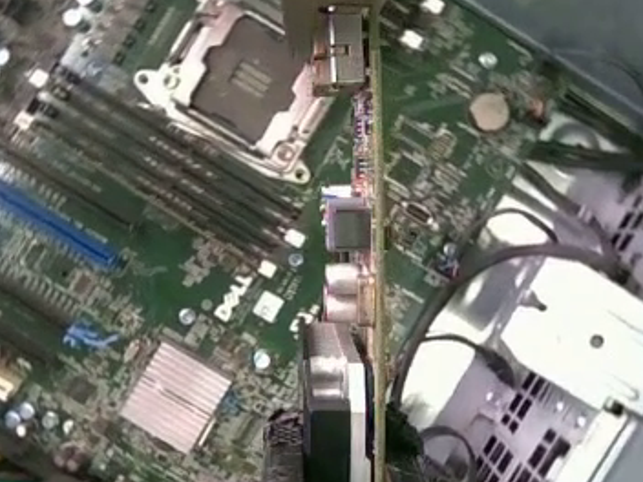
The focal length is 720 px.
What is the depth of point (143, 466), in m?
0.372
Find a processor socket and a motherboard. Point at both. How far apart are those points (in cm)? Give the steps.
Processor socket: at (231, 84), depth ≈ 36.8 cm
Motherboard: at (73, 261), depth ≈ 37.0 cm
Difference in the image plane ≈ 12.2 cm
Depth difference = 37.0 − 36.8 = 0.2 cm
Distance = √(difference in the image plane² + depth difference²) = √(12.2² + 0.2²) = 12.2 cm
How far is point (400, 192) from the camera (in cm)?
37.4
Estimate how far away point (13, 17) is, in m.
0.366
